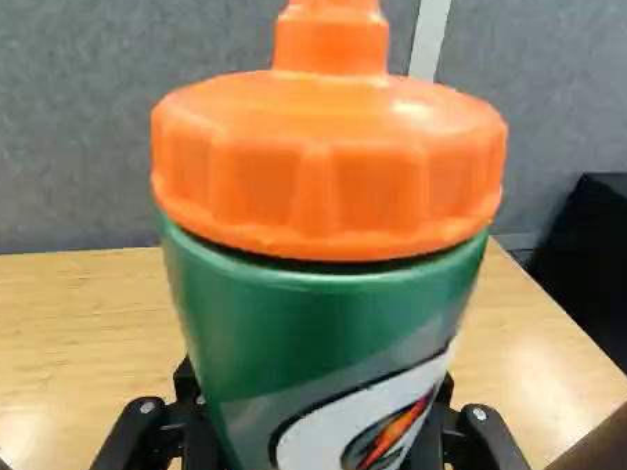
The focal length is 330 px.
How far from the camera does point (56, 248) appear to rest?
554mm

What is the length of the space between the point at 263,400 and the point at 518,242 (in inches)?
30.91

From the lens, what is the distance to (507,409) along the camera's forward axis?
334mm

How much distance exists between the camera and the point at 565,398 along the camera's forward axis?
0.345 m

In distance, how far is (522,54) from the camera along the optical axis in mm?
500

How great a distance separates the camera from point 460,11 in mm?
460

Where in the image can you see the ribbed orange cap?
(328, 179)

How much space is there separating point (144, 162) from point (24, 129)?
15.5 centimetres

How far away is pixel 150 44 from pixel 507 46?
1.609 feet

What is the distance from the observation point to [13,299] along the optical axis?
44.0 centimetres

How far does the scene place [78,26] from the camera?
40.7 centimetres

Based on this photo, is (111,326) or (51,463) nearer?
(51,463)

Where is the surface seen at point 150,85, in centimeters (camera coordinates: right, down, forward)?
(-21.8, -20.0, 45.2)

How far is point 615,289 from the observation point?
54.6cm

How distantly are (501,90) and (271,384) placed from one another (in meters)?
0.608

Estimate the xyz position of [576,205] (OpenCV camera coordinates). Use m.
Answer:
(0.500, -0.056, 0.625)

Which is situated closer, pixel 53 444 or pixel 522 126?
pixel 53 444

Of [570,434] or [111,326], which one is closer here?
[570,434]
